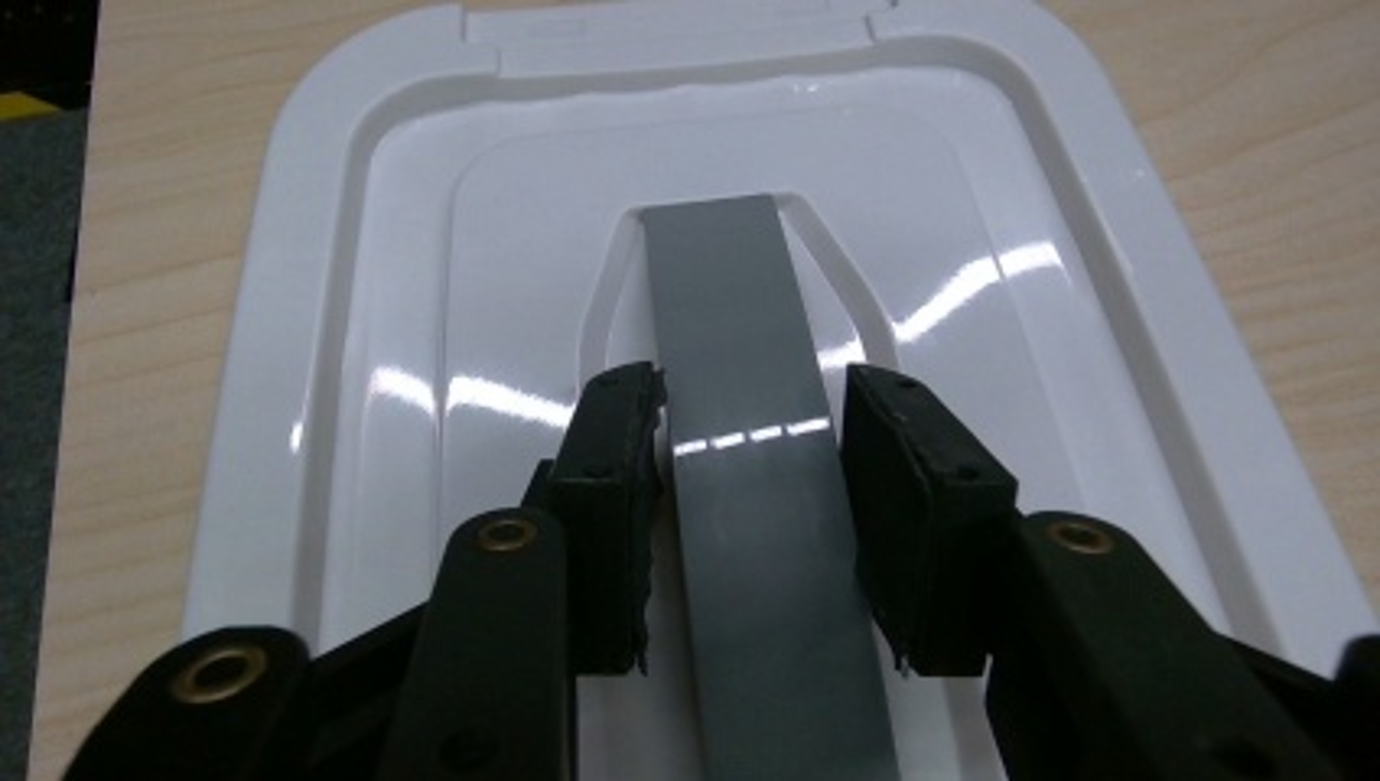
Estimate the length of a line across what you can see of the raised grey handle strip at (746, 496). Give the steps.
Real size ≈ 2.2 cm
Endpoints: (677, 504), (842, 485)
Size in the image = √((842 − 677)² + (504 − 485)²) = 166 px
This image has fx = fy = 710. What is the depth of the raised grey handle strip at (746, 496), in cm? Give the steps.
Depth = focal length × real size / size in the image = 710 × 2.2 / 166 = 9.4 cm
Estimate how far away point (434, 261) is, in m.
0.133
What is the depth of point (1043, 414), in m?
0.123
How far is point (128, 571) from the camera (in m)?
0.115
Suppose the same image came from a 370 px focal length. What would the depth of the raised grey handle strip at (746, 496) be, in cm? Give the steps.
Depth = focal length × real size / size in the image = 370 × 2.2 / 166 = 4.9 cm
